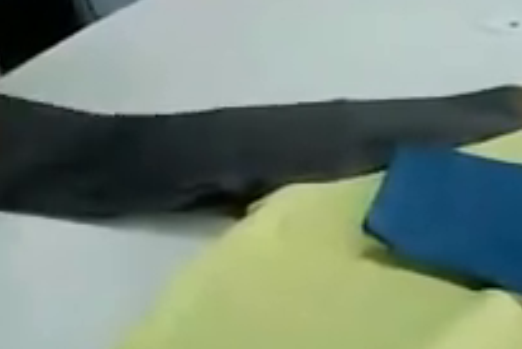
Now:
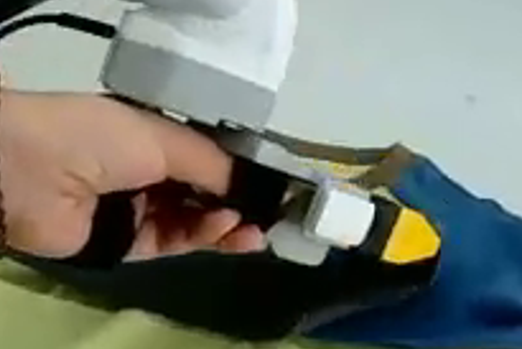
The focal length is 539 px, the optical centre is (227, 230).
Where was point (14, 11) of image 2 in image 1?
out of view
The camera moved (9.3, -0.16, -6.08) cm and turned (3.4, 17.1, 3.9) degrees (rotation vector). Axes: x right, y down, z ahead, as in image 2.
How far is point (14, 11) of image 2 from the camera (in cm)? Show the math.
In image 1: out of view, so can't triangulate
Estimated depth ≈ 213.1 cm
